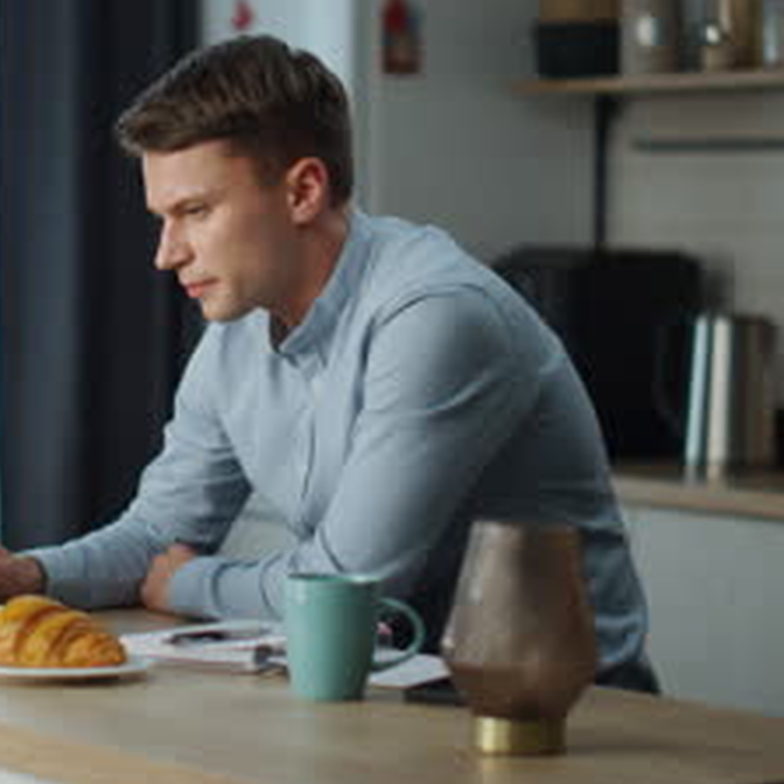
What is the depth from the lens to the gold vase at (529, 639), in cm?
181.1
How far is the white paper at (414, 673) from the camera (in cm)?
215.0
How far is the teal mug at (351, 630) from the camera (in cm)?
203.5
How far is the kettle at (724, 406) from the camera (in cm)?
477.3
